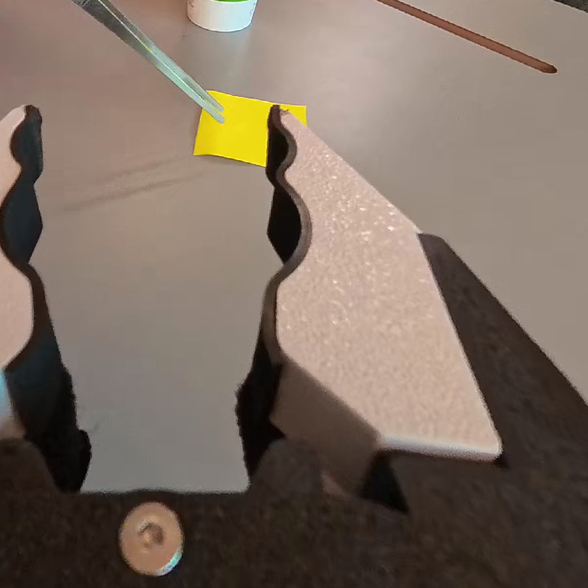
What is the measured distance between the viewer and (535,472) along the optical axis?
72 mm

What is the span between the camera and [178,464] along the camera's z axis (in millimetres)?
242

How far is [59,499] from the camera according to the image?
0.180ft

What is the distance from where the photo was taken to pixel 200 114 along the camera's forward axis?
1.240ft

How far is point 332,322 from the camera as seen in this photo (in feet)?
0.27

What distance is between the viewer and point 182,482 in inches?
9.39

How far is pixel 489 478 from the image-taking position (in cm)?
7.1

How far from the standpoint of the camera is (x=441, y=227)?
0.37 m

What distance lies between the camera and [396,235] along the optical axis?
3.85 inches
